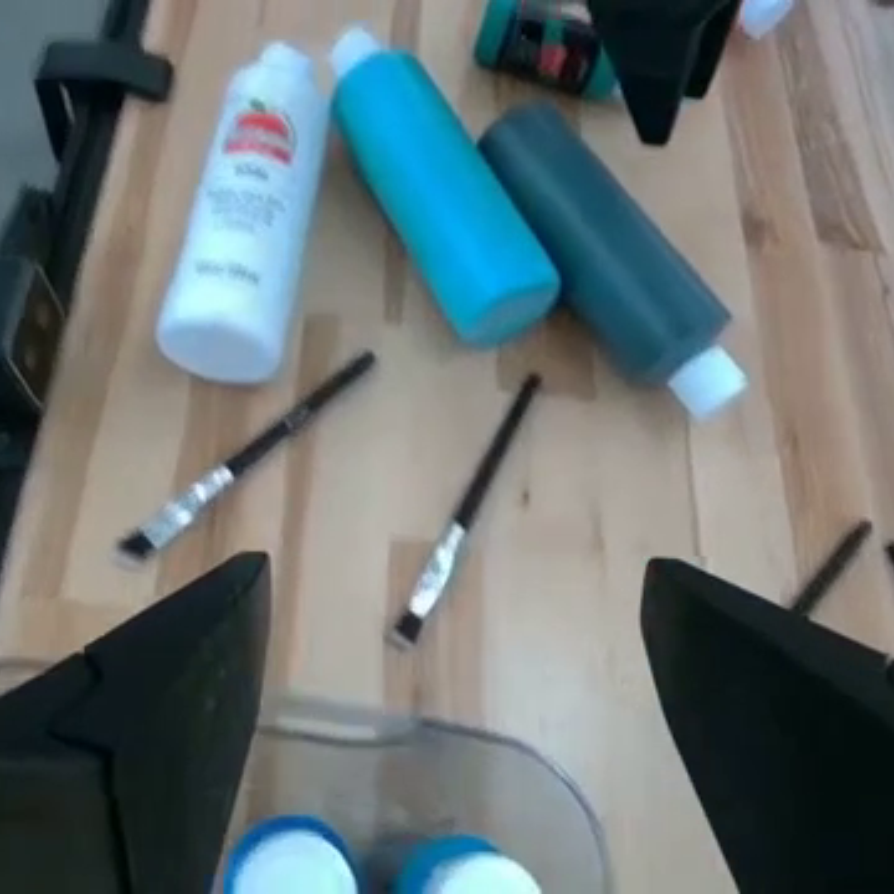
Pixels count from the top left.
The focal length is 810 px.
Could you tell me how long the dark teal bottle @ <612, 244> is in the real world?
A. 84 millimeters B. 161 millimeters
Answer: B
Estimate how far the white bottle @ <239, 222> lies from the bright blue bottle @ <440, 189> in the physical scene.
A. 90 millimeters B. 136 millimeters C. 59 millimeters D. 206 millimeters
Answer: A
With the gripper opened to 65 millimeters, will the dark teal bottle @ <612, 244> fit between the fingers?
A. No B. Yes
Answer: B
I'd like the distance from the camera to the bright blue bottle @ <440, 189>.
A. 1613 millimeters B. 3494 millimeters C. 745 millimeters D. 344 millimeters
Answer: D
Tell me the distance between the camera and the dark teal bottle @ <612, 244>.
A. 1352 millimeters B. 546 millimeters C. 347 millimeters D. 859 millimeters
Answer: C
